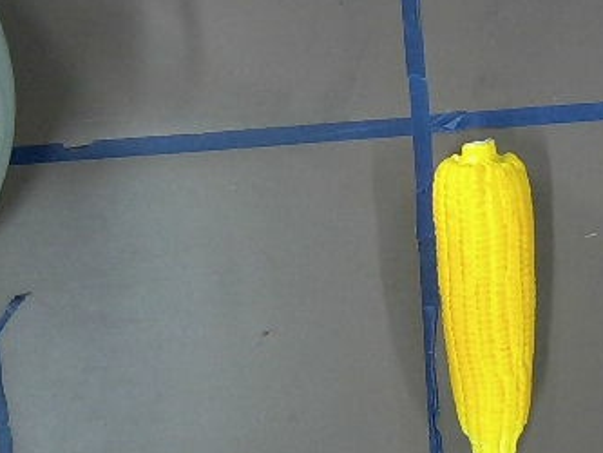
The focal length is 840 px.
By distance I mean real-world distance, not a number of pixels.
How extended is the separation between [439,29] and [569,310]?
17.1cm

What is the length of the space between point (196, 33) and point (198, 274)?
0.129m

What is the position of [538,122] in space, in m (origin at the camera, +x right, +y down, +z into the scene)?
(0.126, -0.056, 0.437)

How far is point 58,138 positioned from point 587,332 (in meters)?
0.305

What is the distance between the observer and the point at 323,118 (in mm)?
445

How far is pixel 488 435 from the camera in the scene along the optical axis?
1.450 feet

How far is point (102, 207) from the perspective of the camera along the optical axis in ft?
1.521

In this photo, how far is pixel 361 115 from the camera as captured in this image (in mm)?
443

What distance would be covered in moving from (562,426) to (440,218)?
15.2 centimetres

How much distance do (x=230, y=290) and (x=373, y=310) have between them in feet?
0.259

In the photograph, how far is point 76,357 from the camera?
483 millimetres

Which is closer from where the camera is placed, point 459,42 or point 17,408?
point 459,42

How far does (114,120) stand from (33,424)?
0.583 ft

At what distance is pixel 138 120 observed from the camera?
1.483ft

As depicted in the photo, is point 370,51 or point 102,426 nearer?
point 370,51

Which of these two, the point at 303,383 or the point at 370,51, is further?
the point at 303,383

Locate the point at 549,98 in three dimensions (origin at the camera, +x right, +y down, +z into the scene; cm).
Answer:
(13.2, -6.8, 43.4)

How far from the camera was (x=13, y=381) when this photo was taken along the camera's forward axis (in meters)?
0.489

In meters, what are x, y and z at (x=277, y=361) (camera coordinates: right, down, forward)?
(-0.012, 0.075, 0.475)

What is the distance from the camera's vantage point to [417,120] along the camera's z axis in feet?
1.448

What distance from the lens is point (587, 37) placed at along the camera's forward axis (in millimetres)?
425
